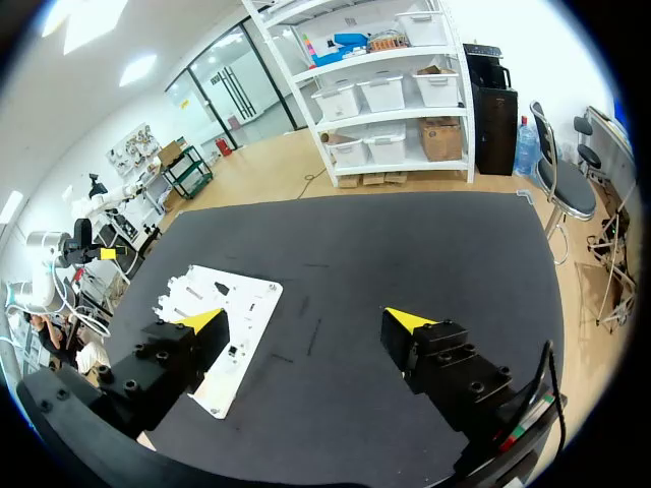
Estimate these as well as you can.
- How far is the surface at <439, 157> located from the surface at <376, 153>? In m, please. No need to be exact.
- I'd say 0.5 m.
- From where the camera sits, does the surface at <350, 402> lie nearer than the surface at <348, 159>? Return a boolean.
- true
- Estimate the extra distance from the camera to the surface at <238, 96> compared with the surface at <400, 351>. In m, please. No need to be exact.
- My estimate is 2.8 m.
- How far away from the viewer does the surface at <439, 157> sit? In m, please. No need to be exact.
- 1.2 m from the camera.
